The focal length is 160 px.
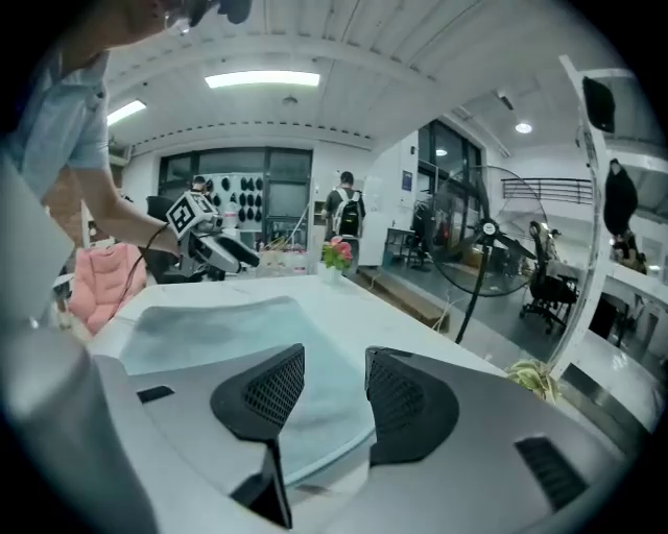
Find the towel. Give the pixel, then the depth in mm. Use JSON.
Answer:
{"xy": [208, 323], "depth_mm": 256}

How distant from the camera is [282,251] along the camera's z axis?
109.34 inches

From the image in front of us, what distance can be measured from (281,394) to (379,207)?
11.288 feet

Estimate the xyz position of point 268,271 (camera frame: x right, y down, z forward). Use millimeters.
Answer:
(-1200, 35, 2733)

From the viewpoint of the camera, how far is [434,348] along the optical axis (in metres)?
0.251

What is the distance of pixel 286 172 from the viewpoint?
2.927 metres

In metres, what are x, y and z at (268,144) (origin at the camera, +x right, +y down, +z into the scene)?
(-1.356, -2.571, 2.590)

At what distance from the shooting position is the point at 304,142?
2.590 meters

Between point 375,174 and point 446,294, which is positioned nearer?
point 446,294

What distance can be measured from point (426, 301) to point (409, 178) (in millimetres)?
2973

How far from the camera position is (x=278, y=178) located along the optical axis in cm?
291.8

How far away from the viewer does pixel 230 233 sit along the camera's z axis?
2.421 metres

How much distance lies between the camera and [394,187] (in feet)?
10.301

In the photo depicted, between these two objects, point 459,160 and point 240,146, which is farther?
point 459,160

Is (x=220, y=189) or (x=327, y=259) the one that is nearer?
(x=327, y=259)

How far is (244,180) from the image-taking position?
9.041 ft

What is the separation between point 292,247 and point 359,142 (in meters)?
2.573

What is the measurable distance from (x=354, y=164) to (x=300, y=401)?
3573 mm
